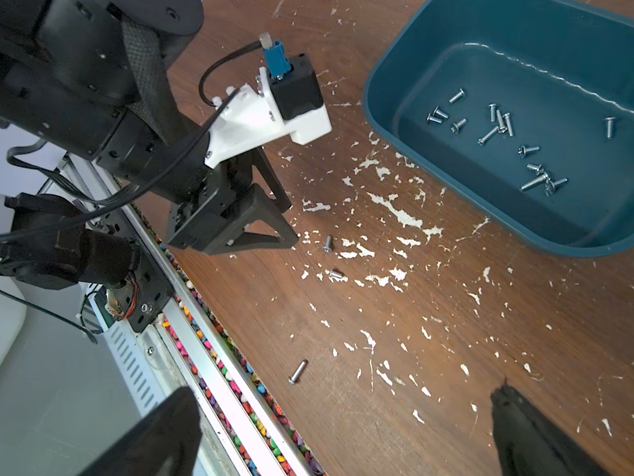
**Is the dark teal storage box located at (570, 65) sitting left or right of the fingertips? Answer in a sentence.**
To grasp the dark teal storage box, the jaws have to slide right.

**How far should the end effector advance along its axis to be level with the dark teal storage box? Answer in a sentence.**
In the gripper's forward direction, the gap from the tips to the dark teal storage box measures 25.4 cm.

